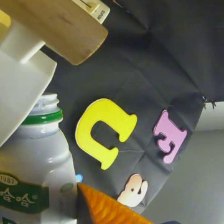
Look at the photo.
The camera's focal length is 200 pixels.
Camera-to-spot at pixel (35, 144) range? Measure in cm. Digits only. 10
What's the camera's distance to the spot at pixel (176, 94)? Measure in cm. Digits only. 123
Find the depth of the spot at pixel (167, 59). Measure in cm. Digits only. 119
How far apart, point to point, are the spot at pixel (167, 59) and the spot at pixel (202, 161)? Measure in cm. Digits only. 92
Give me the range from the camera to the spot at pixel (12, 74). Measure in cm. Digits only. 7
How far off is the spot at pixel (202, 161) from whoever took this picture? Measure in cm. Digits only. 147
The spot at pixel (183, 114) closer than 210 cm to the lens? Yes
